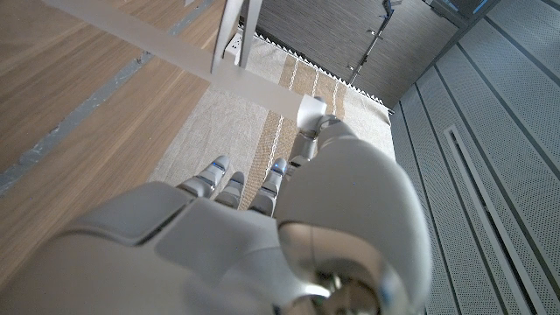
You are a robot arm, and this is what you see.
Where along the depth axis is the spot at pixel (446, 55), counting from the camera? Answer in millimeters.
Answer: About 1829 millimeters.
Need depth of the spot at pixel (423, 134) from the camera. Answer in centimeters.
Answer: About 175 centimeters.
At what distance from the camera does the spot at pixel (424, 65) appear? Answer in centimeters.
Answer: About 194 centimeters.
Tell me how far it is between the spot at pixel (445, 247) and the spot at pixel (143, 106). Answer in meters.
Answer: About 1.64 meters.
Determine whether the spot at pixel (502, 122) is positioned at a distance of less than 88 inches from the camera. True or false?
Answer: True.
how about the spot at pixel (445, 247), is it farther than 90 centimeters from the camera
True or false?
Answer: True.
